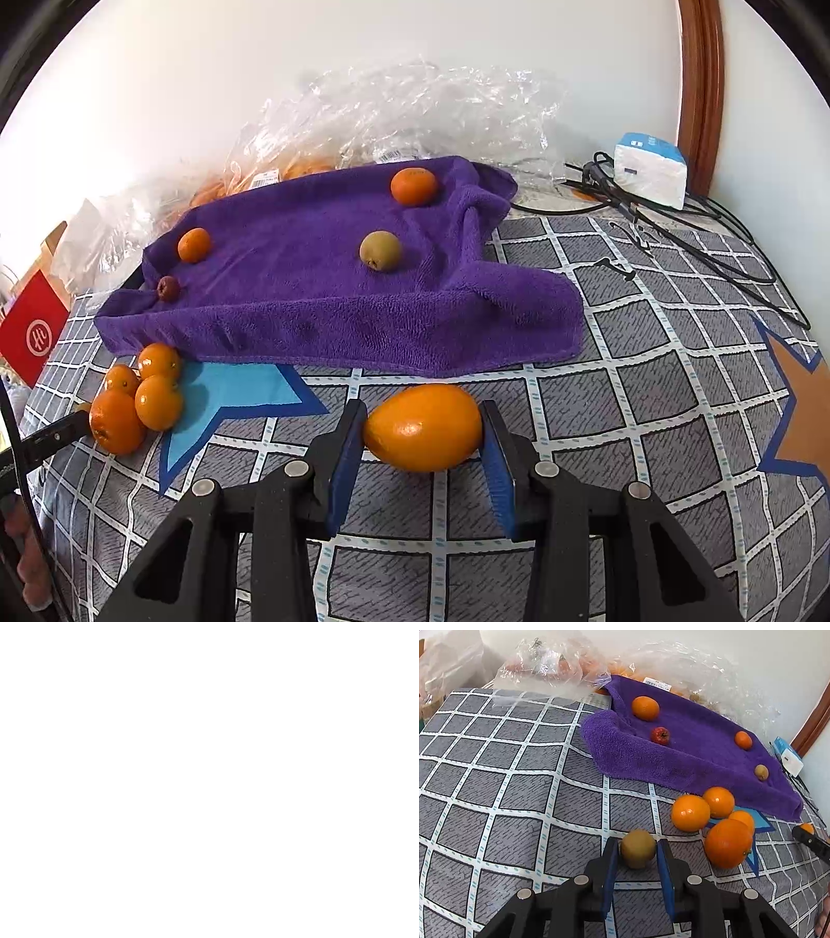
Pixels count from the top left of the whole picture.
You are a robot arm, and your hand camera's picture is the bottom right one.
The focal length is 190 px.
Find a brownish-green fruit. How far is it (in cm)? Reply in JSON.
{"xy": [639, 848], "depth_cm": 11.0}
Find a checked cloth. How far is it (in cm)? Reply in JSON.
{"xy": [485, 798], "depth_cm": 10.6}
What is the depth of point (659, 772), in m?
0.166
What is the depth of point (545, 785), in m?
0.132
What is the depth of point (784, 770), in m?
0.408
